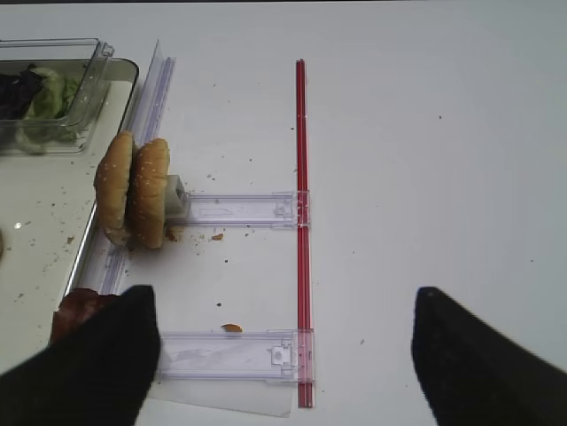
camera-to-patties at (81, 311) distance	29.0 centimetres.
the spot at pixel (425, 220) depth from viewpoint	40.2 centimetres.
the spot at pixel (425, 220) → the patties at (81, 311) length	29.4 centimetres.
nearer the camera, the spot at pixel (19, 109) or the spot at pixel (552, 242)	The spot at pixel (552, 242).
range to the spot at pixel (125, 349)	9.8 centimetres.
measured depth of the spot at pixel (190, 20)	60.2 centimetres.
Euclidean distance the spot at pixel (552, 242) to the spot at pixel (229, 28)	46.0 centimetres.
